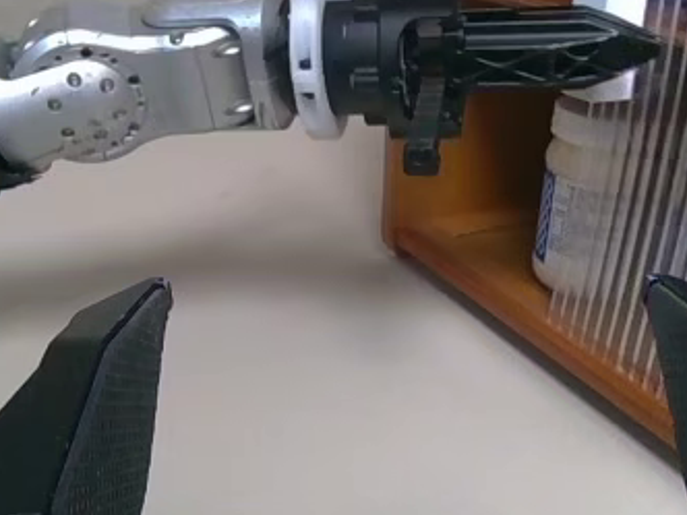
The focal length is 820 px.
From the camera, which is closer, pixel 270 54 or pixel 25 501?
pixel 25 501

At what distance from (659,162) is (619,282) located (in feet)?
0.175

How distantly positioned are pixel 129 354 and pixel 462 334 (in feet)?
1.079

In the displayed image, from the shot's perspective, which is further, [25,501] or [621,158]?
[621,158]

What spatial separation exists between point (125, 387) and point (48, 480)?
2.1 centimetres

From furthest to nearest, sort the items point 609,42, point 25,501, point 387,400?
1. point 387,400
2. point 609,42
3. point 25,501

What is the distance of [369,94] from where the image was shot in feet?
0.962

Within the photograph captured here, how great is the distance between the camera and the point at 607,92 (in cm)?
29.6

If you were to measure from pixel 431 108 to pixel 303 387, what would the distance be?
14.6cm

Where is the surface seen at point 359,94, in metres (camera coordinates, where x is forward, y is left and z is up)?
(0.294, -0.006, 0.059)

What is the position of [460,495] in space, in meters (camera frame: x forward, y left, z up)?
(0.310, -0.044, -0.090)

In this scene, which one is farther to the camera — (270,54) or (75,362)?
(270,54)

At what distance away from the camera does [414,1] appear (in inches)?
11.14

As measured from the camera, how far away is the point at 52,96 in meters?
0.302

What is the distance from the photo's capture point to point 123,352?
0.090m

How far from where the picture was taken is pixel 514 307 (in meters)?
0.389

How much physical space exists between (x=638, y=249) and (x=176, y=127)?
0.602 ft

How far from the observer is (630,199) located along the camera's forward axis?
308 mm

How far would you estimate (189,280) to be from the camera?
1.485 ft

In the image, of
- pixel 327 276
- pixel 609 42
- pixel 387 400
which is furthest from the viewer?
pixel 327 276

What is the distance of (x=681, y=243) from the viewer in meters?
0.292

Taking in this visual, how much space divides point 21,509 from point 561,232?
30.6 cm

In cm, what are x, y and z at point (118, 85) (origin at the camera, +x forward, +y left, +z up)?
(30.3, 8.3, 6.4)
